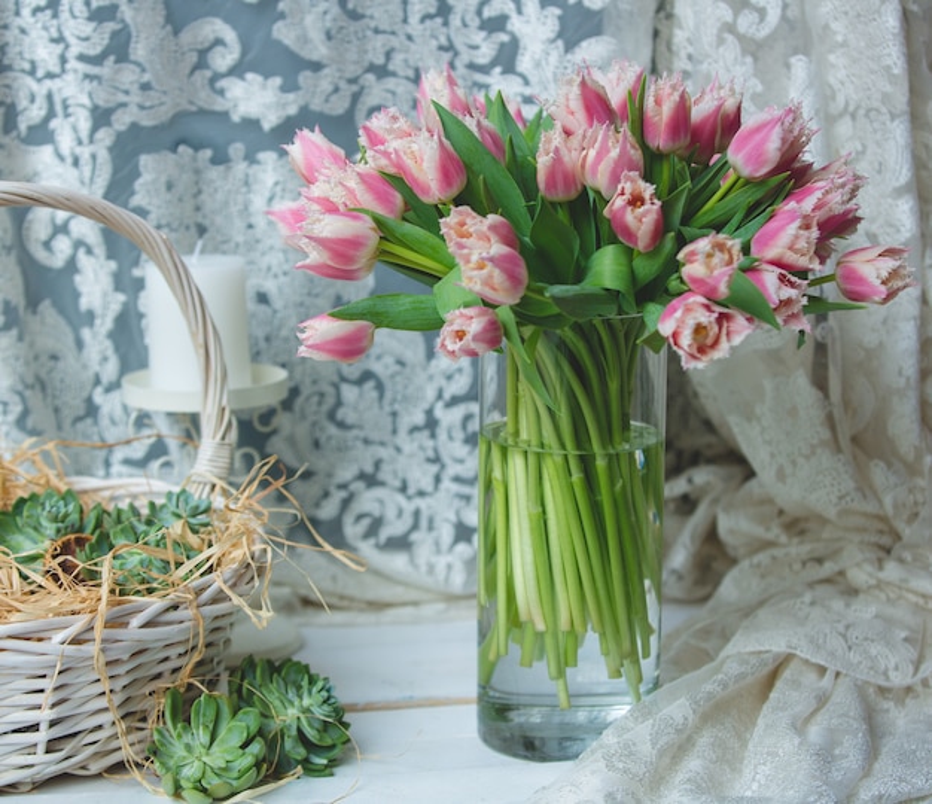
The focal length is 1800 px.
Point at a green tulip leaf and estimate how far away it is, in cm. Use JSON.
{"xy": [487, 171], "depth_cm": 97.8}
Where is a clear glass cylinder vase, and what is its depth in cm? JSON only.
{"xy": [567, 535], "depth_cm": 103.7}
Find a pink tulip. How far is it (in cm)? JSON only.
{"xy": [701, 329], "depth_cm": 91.5}
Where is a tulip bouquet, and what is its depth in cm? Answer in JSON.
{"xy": [578, 298], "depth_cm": 94.9}
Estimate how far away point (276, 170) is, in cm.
128.1
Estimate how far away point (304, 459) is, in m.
1.33
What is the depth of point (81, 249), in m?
1.28
